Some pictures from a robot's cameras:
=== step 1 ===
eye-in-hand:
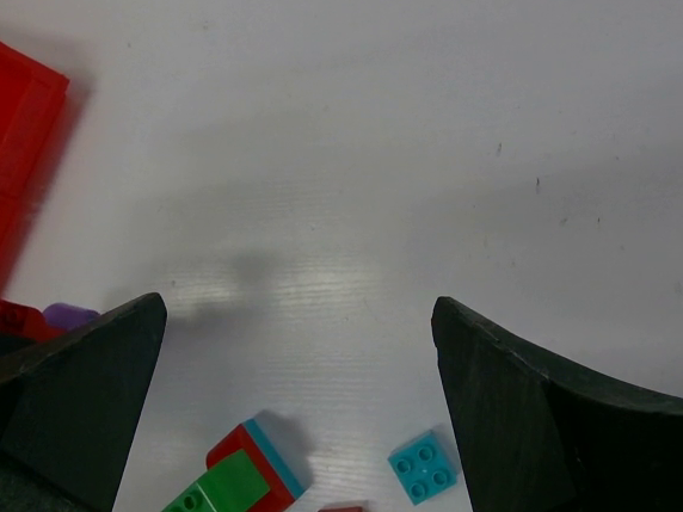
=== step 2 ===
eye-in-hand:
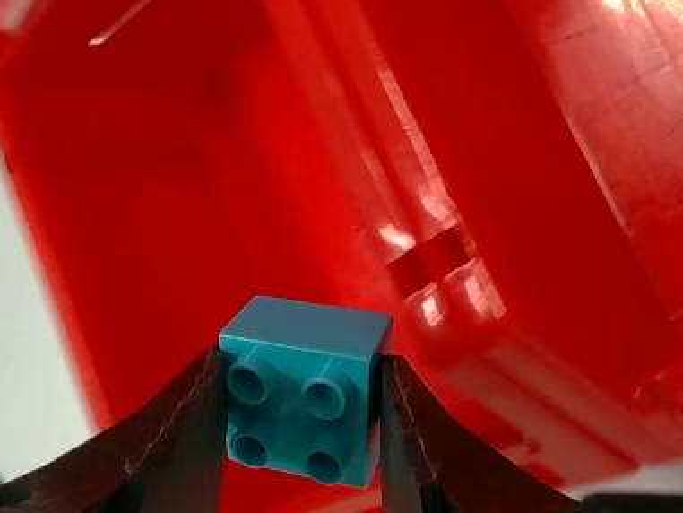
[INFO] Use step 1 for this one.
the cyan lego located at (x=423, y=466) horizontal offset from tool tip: Right: 7.6cm
